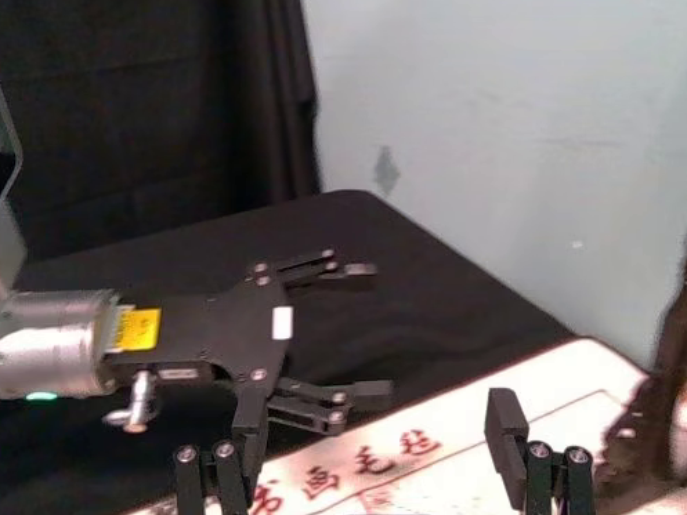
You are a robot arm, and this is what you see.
<question>The point at (545,160) — depth?</question>
<answer>45.7 centimeters</answer>
<question>Tell me which of the point at (184,184) and the point at (3,300) sits nearer to the lens.</question>
<answer>the point at (3,300)</answer>
<question>How far off is the point at (317,58) from whoever took this picture?</question>
<answer>84.0 centimeters</answer>
<question>How far does the point at (73,294) lie from the point of view of this shot?</question>
<answer>27.1 centimeters</answer>
